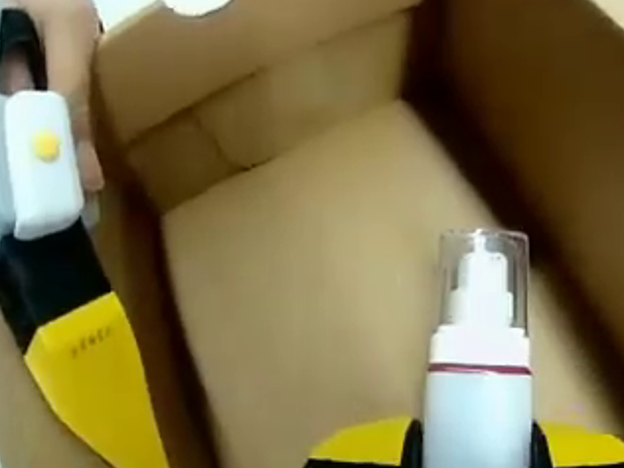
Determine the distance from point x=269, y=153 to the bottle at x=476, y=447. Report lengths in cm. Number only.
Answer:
13.5
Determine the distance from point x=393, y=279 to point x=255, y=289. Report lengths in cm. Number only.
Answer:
5.2
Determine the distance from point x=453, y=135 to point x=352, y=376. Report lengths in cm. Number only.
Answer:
10.0
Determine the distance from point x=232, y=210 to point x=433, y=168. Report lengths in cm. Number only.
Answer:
8.4
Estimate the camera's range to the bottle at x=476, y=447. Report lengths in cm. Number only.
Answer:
8.3
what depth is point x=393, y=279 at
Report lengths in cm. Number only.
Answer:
14.0
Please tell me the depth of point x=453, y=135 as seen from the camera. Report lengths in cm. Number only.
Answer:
15.6
